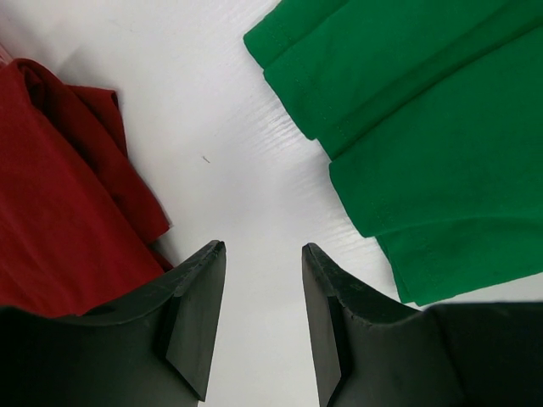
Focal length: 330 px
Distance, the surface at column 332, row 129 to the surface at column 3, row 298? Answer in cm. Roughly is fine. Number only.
30
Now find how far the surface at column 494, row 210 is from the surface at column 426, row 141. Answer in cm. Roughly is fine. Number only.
5
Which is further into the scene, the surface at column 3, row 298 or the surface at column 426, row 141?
surface at column 3, row 298
